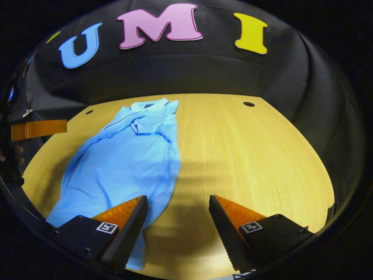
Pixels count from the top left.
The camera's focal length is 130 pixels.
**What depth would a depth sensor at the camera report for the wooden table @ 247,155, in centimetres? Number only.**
25.3

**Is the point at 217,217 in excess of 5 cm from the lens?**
Yes

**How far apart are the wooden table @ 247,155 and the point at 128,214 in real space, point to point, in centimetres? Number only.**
25.5

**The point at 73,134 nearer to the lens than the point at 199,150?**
No

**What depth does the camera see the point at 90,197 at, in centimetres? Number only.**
16.8

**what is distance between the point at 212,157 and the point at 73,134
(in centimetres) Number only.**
56.3

